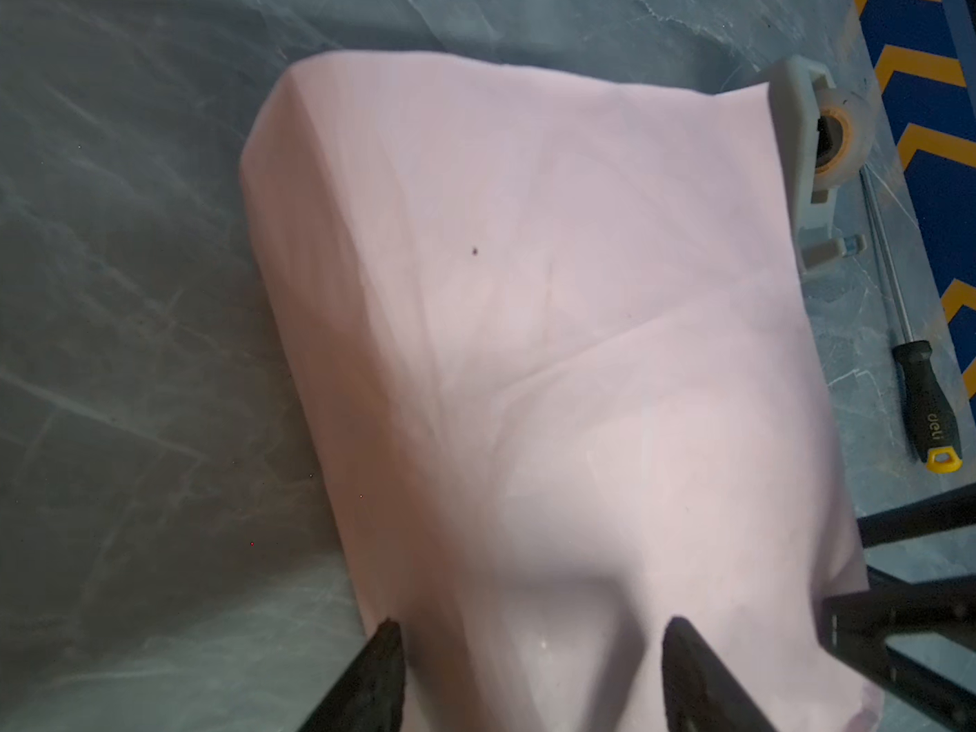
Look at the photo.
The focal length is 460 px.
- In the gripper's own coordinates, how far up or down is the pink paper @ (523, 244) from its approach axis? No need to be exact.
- Up 0.07 m.
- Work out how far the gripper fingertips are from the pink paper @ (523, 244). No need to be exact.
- 0.08 m.
